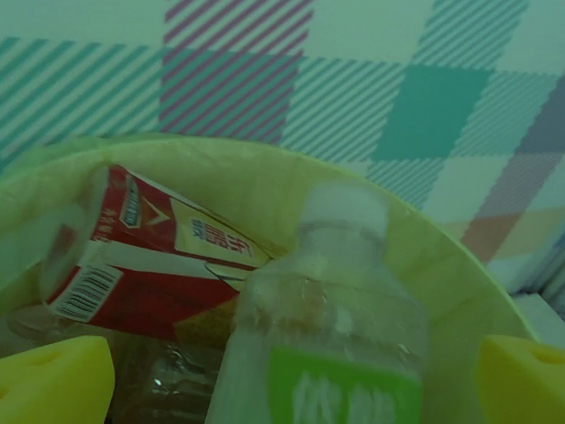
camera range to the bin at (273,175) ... 0.28 meters
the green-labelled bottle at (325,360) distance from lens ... 0.13 meters
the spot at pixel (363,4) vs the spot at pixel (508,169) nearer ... The spot at pixel (363,4)
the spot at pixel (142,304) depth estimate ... 0.21 meters
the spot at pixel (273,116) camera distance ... 0.31 meters
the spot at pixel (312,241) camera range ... 0.16 meters
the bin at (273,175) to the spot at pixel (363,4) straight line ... 0.12 meters
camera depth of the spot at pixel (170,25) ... 0.24 meters
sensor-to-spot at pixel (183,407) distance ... 0.24 meters
